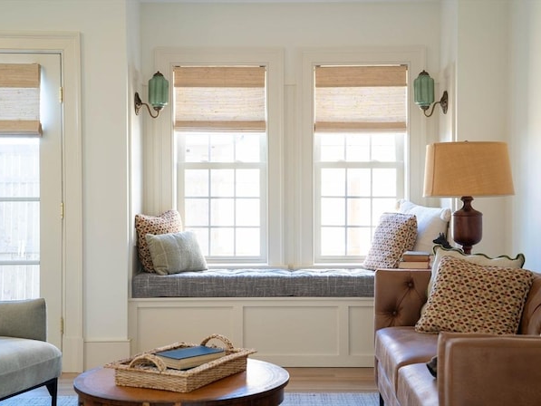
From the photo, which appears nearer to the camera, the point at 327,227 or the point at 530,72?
the point at 530,72

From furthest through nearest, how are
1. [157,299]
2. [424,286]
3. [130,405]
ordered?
[157,299] > [424,286] > [130,405]

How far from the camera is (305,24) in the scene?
5.39m

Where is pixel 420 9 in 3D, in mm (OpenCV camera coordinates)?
(1058, -1370, 5374)

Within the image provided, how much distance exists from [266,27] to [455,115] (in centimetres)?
147

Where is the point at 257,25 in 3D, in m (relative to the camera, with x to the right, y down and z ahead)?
(-0.09, -1.26, 5.39)

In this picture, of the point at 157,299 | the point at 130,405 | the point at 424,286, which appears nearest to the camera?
the point at 130,405

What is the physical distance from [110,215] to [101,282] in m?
0.43

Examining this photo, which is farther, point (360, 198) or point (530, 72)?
point (360, 198)

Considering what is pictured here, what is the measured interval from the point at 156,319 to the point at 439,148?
2169 millimetres

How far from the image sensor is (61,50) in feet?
15.8

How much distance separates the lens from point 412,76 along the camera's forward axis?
17.6ft

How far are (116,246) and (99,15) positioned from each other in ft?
4.82

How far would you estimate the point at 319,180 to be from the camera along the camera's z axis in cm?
549

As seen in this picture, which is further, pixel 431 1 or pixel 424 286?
pixel 431 1

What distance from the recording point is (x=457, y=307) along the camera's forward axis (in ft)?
11.0

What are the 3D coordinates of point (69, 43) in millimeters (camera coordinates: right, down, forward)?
(-1278, -1016, 4808)

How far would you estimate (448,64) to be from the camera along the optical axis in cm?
514

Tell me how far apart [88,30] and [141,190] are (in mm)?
1168

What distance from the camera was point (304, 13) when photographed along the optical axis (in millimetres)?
5396

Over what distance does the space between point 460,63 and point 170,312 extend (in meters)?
2.46

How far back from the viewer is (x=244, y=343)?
4.89 m

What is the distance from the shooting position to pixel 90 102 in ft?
15.8
